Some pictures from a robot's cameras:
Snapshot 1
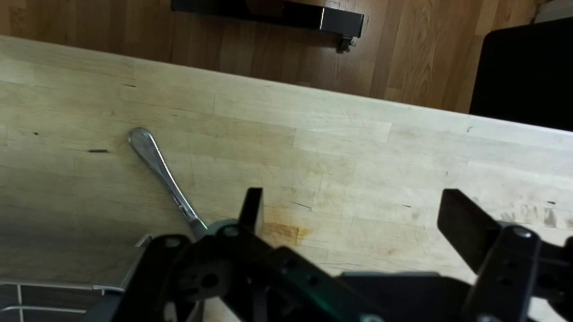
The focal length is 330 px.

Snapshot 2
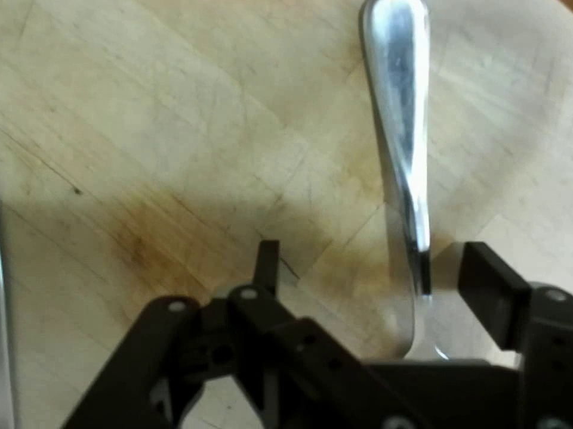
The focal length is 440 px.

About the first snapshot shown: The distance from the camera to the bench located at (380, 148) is 37 centimetres.
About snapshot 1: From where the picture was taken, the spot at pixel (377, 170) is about 37 centimetres away.
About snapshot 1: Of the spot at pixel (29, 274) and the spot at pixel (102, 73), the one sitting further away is the spot at pixel (102, 73).
